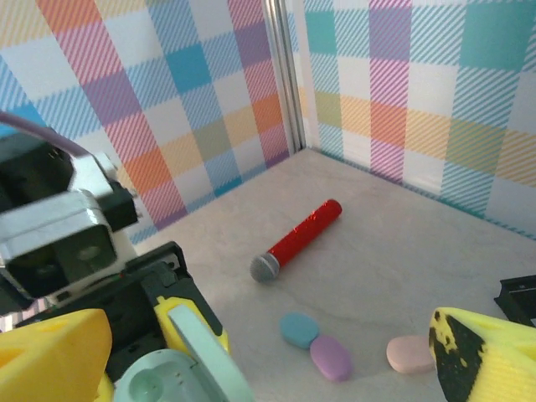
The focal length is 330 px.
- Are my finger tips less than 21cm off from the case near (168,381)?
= yes
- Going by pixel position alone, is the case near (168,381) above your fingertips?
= no
